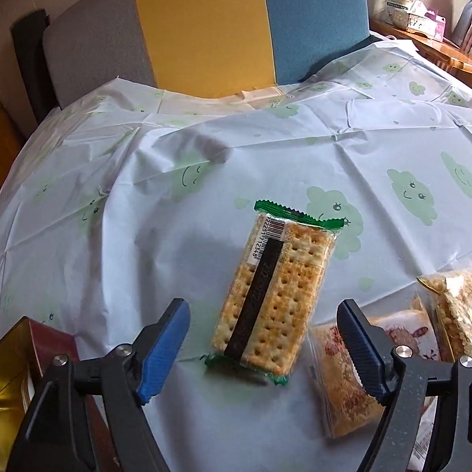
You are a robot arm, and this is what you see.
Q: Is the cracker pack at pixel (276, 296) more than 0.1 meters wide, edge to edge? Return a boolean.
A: false
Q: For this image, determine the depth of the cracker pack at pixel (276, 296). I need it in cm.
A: It's 12.9 centimeters away.
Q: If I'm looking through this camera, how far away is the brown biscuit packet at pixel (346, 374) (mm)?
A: It's 114 millimeters away.
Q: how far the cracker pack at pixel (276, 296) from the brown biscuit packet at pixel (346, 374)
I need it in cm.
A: ~6.3 centimeters
